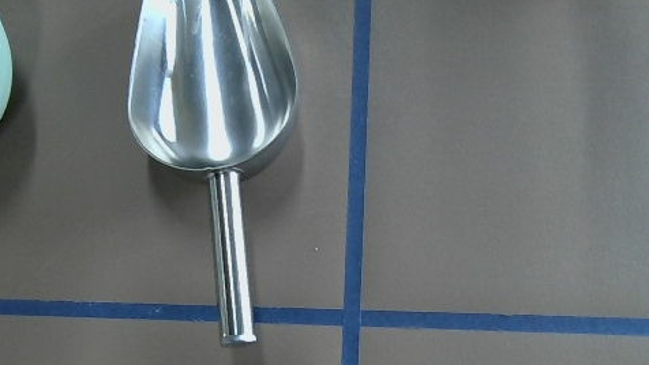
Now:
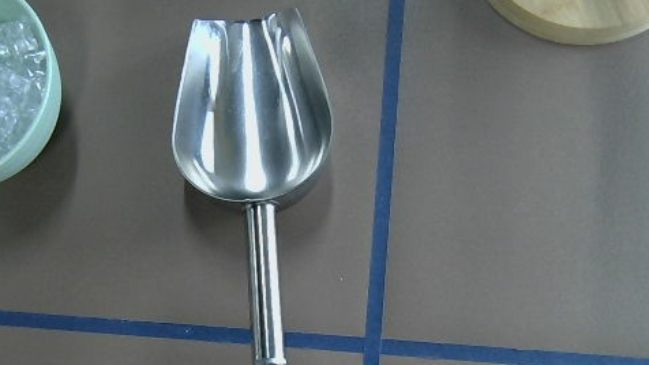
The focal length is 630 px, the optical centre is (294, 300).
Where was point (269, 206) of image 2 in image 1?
[232, 174]
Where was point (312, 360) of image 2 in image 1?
[289, 335]
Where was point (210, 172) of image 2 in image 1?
[171, 141]
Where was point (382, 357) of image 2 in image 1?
[362, 329]
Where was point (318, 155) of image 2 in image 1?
[284, 118]
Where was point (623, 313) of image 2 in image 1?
[617, 272]
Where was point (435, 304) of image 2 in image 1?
[416, 271]
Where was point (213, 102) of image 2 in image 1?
[171, 68]
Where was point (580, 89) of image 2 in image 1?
[564, 33]
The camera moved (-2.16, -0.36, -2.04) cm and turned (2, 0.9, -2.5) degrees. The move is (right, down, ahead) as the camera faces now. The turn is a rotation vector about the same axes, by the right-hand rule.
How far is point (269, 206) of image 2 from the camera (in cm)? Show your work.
Match in image 1: (232, 174)
Lens distortion: small
Without the rotation = (232, 174) rotated by (-2, -0.9, 2.5) degrees = (227, 194)
Parallax in x = 227 − 269 = -42 px
Pixels from centre = 227 − 294 = -67 px
Depth = (focal length × move right − pixels from centre × move ahead) / parallax = (630 × (-2.16) − (-67) × (-2.04)) / (-42) = (-1360.8 − 136.68) / (-42) = -1497.48 / (-42) = 35.7 cm
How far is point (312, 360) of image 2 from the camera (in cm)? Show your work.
Match in image 1: (289, 335)
Lens distortion: small
Without the rotation = (289, 335) rotated by (-2, -0.9, 2.5) degrees = (277, 357)
Parallax in x = 277 − 312 = -35 px
Pixels from centre = 277 − 294 = -17 px
Depth = (focal length × move right − pixels from centre × move ahead) / parallax = (630 × (-2.16) − (-17) × (-2.04)) / (-35) = (-1360.8 − 34.68) / (-35) = -1395.48 / (-35) = 39.9 cm
